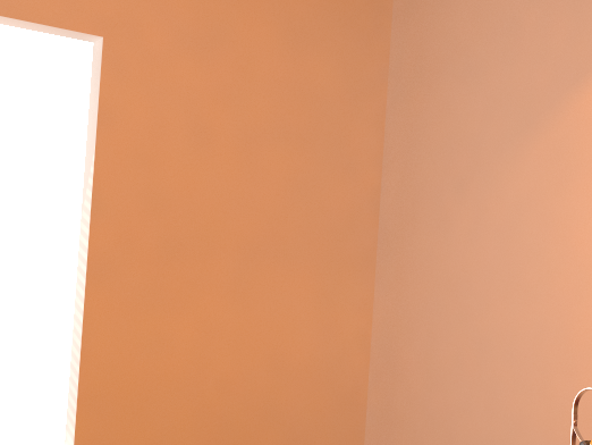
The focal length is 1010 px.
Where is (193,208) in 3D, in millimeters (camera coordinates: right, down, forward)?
(-355, -48, 3505)

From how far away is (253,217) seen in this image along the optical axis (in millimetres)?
3622

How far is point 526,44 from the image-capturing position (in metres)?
3.26

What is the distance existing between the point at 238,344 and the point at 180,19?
1.14 meters

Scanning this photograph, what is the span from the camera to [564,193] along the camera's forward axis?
3.04 metres

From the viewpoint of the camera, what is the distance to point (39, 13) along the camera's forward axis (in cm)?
327

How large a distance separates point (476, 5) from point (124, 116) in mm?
1266

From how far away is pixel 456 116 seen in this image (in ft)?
11.6

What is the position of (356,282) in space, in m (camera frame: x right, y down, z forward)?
(0.23, 0.23, 3.83)

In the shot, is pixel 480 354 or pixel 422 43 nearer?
pixel 480 354

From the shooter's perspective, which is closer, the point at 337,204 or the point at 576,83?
the point at 576,83

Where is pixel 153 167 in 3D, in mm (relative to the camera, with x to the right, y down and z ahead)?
(-481, -184, 3441)

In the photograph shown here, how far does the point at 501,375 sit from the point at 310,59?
1.37 meters

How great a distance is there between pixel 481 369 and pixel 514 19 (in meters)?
1.15

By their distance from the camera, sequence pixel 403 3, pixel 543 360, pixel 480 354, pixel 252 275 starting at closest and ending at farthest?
pixel 543 360
pixel 480 354
pixel 252 275
pixel 403 3

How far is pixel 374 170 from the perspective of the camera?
12.8ft

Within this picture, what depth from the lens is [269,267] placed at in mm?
3643

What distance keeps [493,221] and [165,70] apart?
1.22m

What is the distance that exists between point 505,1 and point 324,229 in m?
1.04

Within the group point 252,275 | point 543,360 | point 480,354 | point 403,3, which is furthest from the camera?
point 403,3

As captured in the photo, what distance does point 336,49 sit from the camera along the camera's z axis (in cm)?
383

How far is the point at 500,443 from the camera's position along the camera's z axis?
3.16 metres

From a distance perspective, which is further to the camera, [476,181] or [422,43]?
[422,43]
